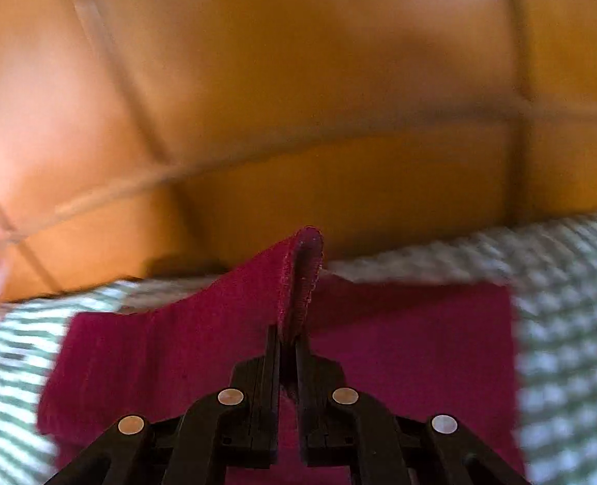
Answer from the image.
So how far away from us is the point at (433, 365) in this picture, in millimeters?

203

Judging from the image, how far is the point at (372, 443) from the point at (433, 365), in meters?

0.172

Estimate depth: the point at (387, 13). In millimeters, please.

220

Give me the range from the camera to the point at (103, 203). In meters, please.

0.373

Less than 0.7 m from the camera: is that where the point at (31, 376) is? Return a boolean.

true

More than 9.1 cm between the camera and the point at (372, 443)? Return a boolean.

false

